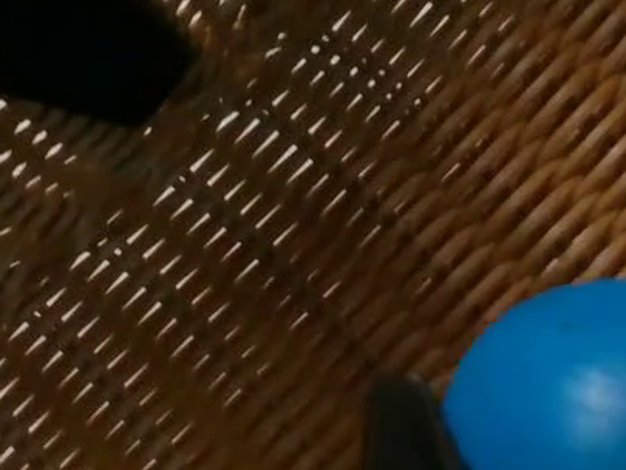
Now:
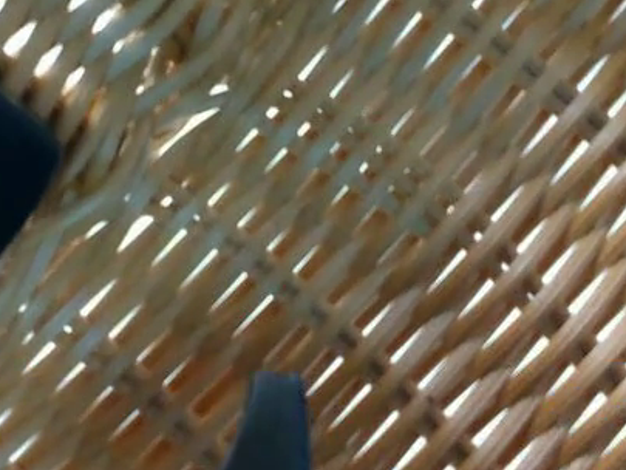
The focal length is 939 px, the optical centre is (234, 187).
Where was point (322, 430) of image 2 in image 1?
[337, 254]
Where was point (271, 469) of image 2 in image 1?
on the gripper
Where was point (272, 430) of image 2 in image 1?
on the gripper
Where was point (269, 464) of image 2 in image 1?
on the gripper
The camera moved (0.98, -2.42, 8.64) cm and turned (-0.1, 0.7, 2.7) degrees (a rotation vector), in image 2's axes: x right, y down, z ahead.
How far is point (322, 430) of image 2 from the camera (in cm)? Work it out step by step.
Match in image 1: (337, 254)
Lens distortion: small
Corrected for the turn = (337, 254) rotated by (0.1, -0.7, -2.7) degrees = (328, 248)
Parallax in y = 248 − 430 = -182 px
Pixels from centre = 248 − 187 = 61 px
Depth = (focal length × move down − pixels from centre × move ahead) / parallax = (939 × (-2.42) − 61 × 8.64) / (-182) = (-2272.38 − 527.04) / (-182) = -2799.42 / (-182) = 15.4 cm
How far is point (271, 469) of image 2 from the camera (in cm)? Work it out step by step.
Match in image 1: it moves with the camera, so can't triangulate
Depth ≈ 9.2 cm
